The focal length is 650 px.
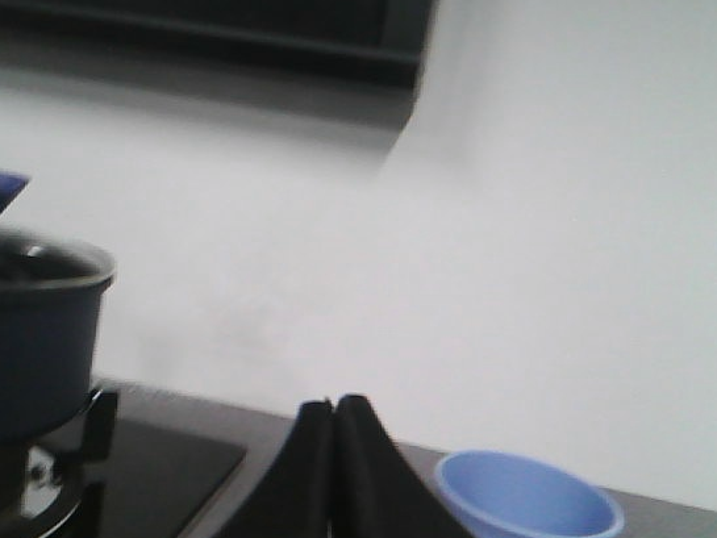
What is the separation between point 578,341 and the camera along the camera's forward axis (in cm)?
58.7

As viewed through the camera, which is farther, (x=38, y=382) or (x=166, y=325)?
(x=166, y=325)

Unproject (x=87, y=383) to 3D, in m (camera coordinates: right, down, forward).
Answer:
(-0.169, 0.072, 0.401)

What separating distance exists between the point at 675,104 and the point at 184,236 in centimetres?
44.7

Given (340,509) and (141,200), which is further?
(141,200)

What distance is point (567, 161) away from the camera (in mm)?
570

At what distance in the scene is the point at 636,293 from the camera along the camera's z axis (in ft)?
1.89

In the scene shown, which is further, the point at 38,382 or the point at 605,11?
the point at 605,11

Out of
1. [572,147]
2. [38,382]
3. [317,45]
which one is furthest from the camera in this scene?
[572,147]

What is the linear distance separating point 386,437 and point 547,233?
1.684ft

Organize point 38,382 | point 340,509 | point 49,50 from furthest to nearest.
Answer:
point 49,50
point 38,382
point 340,509

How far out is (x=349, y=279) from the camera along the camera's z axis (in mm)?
606

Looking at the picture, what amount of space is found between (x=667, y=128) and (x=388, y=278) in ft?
0.87

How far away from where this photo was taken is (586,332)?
0.58 metres

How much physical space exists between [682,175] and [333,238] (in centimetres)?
30.2

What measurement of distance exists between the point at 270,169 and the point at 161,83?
132 mm

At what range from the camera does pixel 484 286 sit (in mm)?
592

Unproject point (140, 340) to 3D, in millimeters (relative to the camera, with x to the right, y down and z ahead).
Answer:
(-217, 71, 637)

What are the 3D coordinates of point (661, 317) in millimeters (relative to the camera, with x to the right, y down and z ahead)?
(261, 42, 576)

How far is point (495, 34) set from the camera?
0.56 m

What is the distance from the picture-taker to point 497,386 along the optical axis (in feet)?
1.97

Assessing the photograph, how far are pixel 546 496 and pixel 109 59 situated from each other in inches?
21.03

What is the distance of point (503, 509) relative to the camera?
33.1cm
